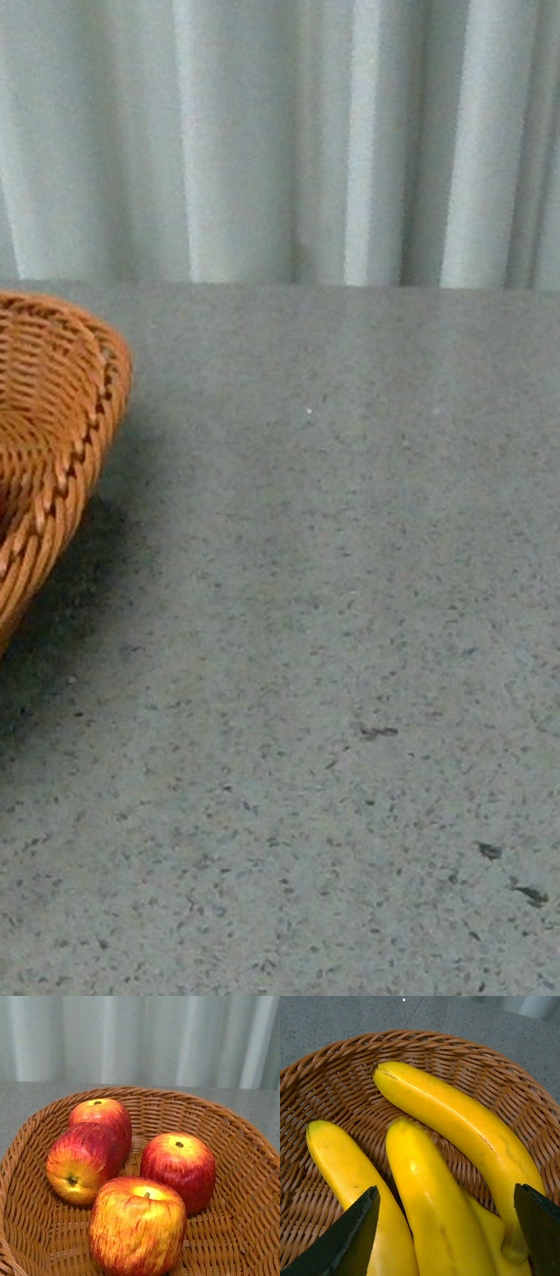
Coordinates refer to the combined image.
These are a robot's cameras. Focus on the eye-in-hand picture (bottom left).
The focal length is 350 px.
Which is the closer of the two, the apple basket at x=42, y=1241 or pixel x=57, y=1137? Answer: apple basket at x=42, y=1241
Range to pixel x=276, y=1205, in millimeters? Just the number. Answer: 288
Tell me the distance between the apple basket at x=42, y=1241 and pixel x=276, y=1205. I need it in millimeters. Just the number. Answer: 188
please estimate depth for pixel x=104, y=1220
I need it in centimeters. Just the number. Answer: 22.8
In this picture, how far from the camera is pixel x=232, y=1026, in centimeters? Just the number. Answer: 65.2
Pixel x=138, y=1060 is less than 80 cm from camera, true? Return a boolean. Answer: True
